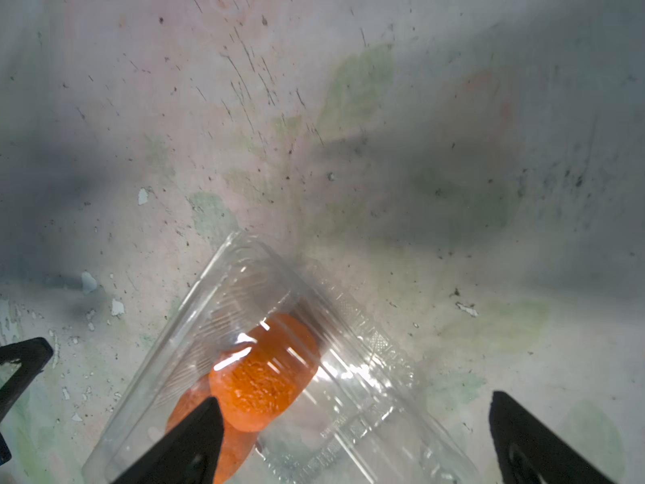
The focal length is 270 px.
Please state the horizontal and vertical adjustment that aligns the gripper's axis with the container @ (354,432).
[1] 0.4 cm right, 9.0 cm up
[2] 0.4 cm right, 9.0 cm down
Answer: [2]
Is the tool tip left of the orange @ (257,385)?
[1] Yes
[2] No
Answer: [2]
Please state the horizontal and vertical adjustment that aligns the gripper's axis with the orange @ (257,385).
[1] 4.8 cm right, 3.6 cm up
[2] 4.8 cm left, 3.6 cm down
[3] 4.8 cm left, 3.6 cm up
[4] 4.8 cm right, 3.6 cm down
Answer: [2]
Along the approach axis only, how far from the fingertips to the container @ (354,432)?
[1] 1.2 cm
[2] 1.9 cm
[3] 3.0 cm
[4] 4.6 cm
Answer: [4]
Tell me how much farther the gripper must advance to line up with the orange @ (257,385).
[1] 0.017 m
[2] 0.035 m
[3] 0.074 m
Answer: [2]
